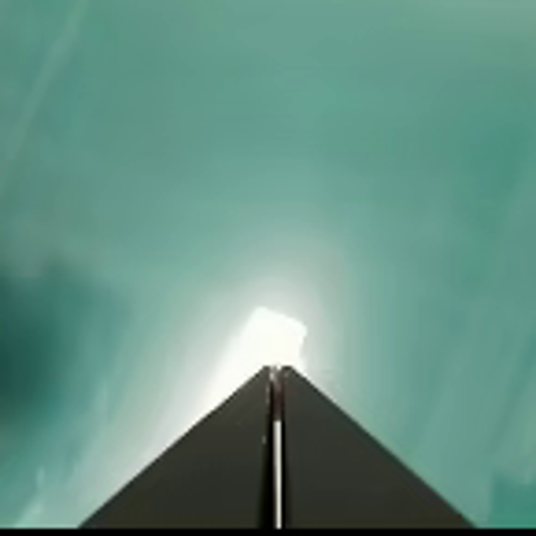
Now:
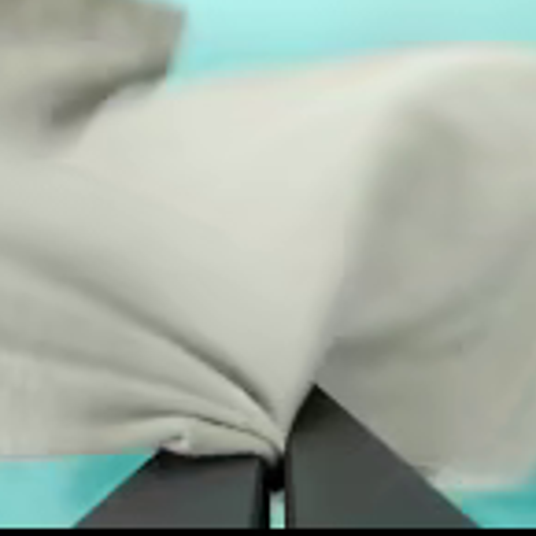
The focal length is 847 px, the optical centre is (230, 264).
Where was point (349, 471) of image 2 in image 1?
on the gripper
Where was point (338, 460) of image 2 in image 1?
on the gripper
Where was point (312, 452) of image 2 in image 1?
on the gripper
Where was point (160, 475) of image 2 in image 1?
on the gripper
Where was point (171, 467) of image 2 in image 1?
on the gripper
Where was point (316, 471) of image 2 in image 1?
on the gripper
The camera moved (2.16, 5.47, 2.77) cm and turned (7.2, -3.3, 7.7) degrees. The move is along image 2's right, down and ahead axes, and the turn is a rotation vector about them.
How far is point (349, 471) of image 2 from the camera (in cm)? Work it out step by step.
Same point in image 1: it moves with the camera, so can't triangulate
Depth by eye ≈ 12.0 cm
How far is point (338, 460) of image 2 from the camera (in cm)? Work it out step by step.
Same point in image 1: it moves with the camera, so can't triangulate
Depth by eye ≈ 12.4 cm
